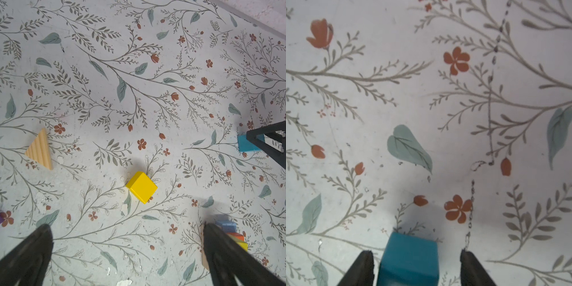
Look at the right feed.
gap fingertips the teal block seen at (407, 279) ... 8 mm
